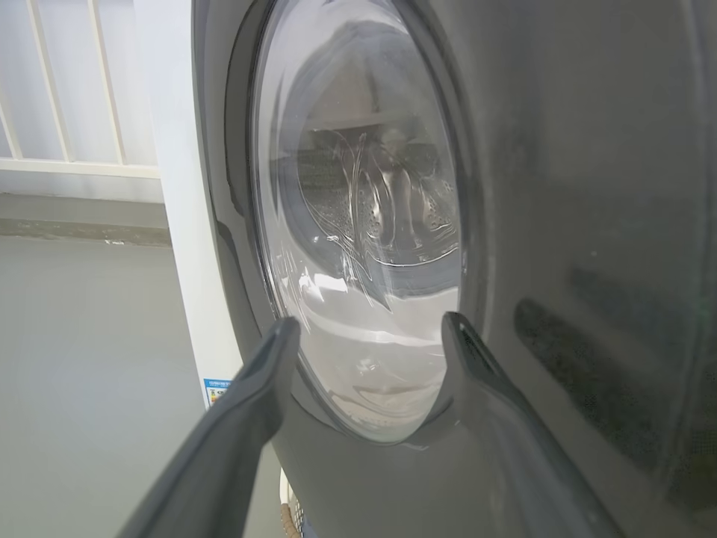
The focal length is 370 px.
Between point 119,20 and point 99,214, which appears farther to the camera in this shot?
point 99,214

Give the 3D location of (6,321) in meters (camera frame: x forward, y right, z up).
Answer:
(0.829, -0.776, -0.116)

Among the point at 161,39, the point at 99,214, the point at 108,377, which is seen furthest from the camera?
the point at 99,214

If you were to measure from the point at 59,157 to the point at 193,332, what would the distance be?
1.029m

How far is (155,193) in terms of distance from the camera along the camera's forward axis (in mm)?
1225

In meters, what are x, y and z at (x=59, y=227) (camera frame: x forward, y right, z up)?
(1.147, -0.910, 0.126)

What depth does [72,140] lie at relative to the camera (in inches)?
43.76

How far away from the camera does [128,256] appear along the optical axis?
1107 millimetres

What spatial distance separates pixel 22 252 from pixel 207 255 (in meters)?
1.027

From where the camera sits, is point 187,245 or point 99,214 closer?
point 187,245

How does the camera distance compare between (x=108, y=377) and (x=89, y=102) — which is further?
(x=89, y=102)

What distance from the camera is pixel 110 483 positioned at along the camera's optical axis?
21.29 inches

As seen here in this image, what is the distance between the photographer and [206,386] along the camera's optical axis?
21.92 inches

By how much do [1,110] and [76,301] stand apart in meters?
0.658

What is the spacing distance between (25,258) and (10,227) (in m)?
0.176

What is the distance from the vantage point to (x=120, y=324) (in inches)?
33.43

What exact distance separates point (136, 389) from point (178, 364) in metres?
0.083

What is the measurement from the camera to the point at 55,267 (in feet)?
3.416

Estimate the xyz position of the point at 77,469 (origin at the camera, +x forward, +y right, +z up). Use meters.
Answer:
(0.555, -0.413, -0.295)

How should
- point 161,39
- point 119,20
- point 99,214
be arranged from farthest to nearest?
point 99,214 → point 119,20 → point 161,39

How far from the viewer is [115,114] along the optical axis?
106.4cm

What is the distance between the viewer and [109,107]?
105.3 cm

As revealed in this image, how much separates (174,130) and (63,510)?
0.524 meters
